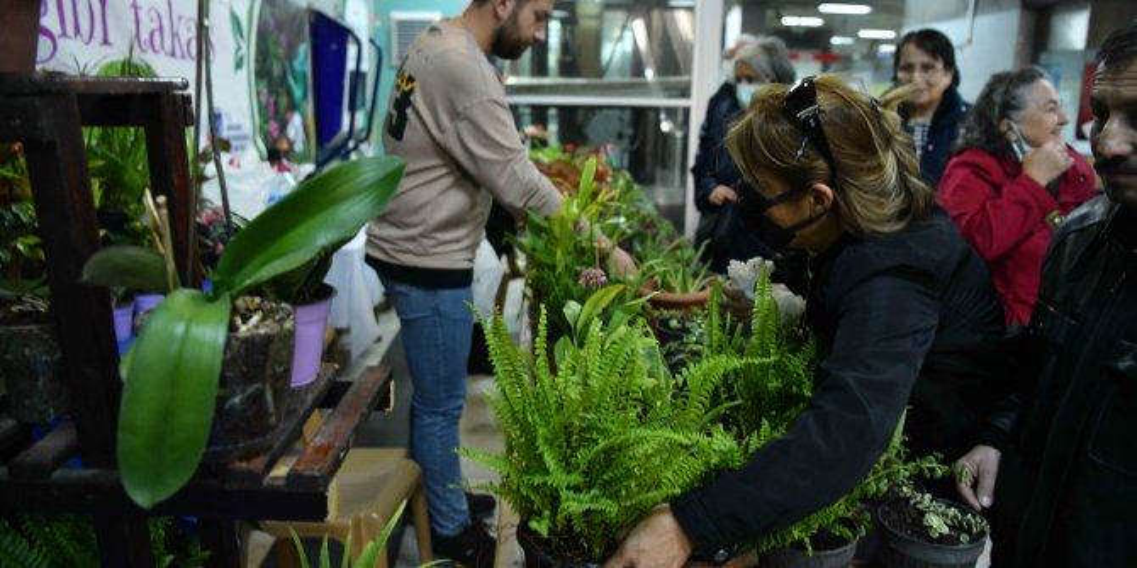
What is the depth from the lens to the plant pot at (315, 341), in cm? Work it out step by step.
Edges: (319, 284), (300, 387)
True size across the view ≈ 12.4 cm
Size in pixels = sqrt((319 - 300)^2 + (387 - 284)^2) = 105 px
Focal length ≈ 800 px
Depth = focal length * true size / size in pixels = 800 * 12.4 / 105 = 94.5 cm
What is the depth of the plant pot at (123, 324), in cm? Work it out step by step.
Edges: (124, 303), (124, 340)
True size across the view ≈ 5.2 cm
Size in pixels = 340 - 303 = 37 px
Depth = focal length * true size / size in pixels = 800 * 5.2 / 37 = 112.4 cm
